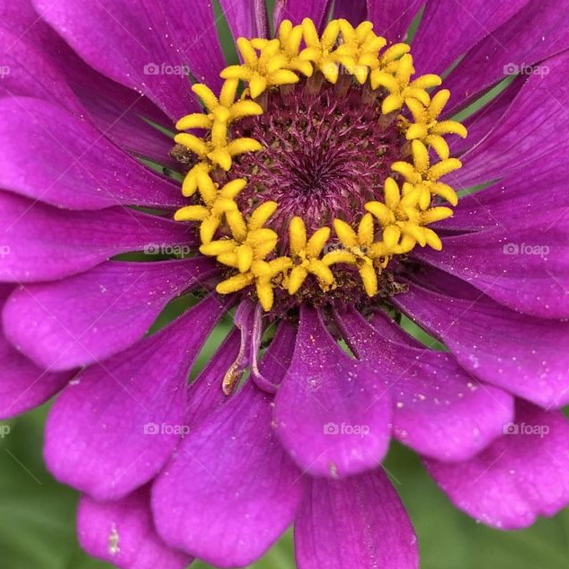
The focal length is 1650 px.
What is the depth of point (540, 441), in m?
0.143
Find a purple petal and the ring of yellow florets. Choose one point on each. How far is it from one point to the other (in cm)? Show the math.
Purple petal: at (50, 236), depth ≈ 14.4 cm
Ring of yellow florets: at (315, 241), depth ≈ 15.8 cm
Offset across the image ≈ 2.3 cm
Depth offset = 15.8 - 14.4 = 1.4 cm
Distance = sqrt(offset across the image^2 + depth offset^2) = sqrt(2.3^2 + 1.4^2) = 2.7 cm
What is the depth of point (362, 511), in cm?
14.5
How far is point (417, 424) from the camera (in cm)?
13.9
